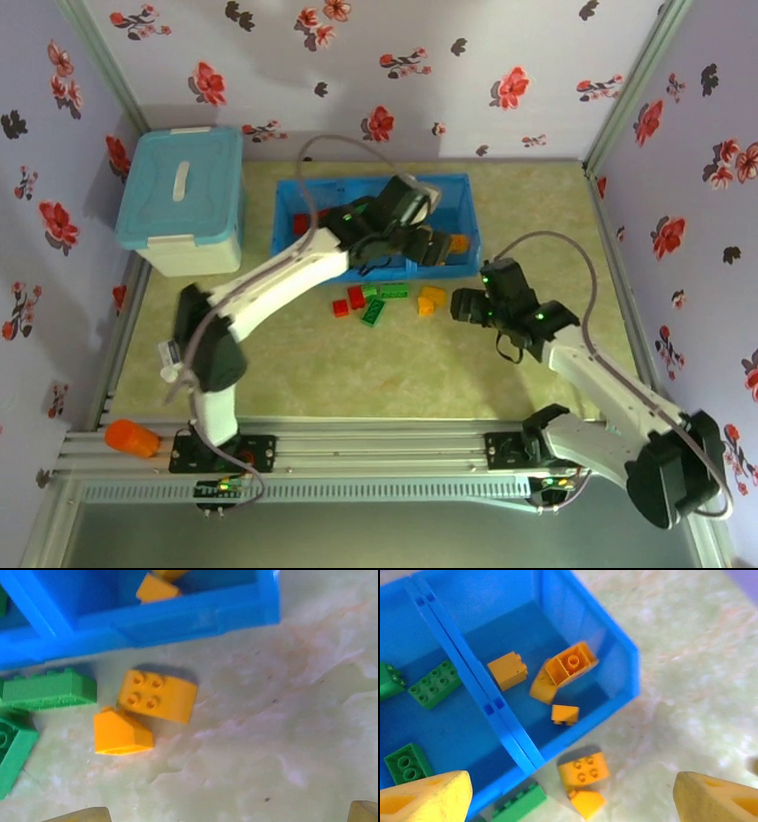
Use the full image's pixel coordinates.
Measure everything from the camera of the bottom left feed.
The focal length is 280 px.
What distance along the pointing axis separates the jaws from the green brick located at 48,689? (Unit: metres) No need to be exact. About 0.13 m.
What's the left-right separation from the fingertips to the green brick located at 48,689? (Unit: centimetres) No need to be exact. Left: 14 cm.
